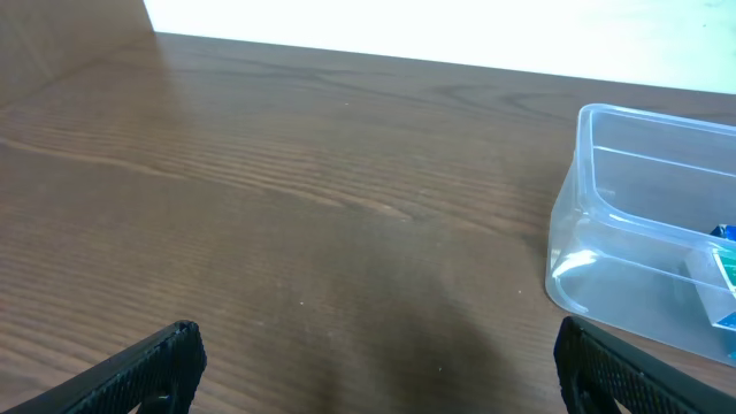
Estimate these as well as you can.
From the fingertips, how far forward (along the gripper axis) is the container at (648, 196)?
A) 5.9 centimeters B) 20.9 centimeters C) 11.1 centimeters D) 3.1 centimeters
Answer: B
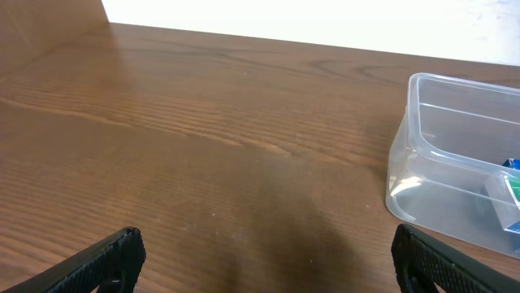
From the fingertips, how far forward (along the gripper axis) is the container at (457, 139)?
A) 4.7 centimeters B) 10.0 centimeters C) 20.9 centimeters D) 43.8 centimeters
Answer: C
